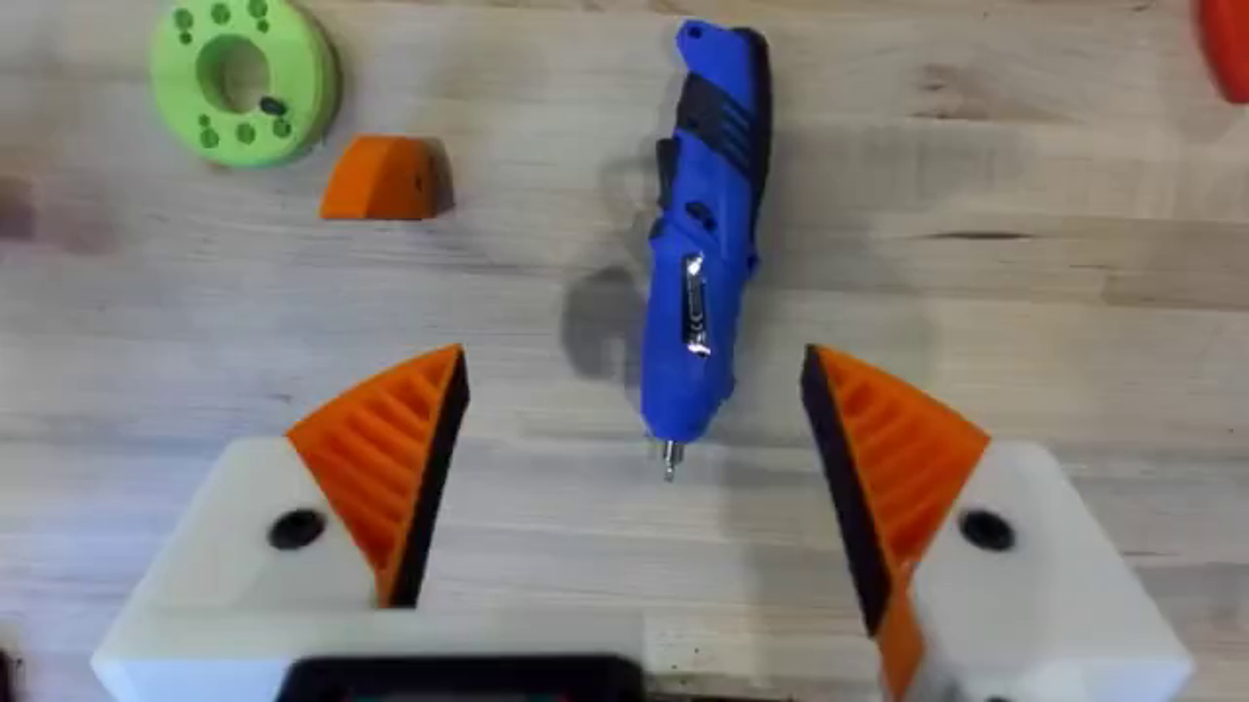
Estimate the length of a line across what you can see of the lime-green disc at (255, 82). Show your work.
Real span ≈ 9.0 cm
Edges: (151, 82), (336, 82)
Span in the image = 336 - 151 = 185 px
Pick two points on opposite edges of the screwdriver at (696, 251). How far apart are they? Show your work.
Real span ≈ 5.3 cm
Edges: (651, 247), (758, 258)
Span in the image = √((758 - 651)² + (258 - 247)²) = 108 px
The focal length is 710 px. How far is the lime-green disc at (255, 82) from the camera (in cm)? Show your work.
Distance from the camera = focal length · real span / span in the image = 710 · 9.0 / 185 = 34.5 cm
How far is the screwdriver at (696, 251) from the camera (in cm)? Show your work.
Distance from the camera = focal length · real span / span in the image = 710 · 5.3 / 108 = 34.8 cm
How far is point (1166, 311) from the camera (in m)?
0.377
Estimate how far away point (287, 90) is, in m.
0.352
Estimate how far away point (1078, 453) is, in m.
0.392
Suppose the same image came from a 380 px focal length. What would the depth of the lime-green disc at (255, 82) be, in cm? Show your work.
Distance from the camera = focal length · real span / span in the image = 380 · 9.0 / 185 = 18.5 cm
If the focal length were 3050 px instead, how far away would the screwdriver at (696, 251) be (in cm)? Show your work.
Distance from the camera = focal length · real span / span in the image = 3050 · 5.3 / 108 = 149.7 cm
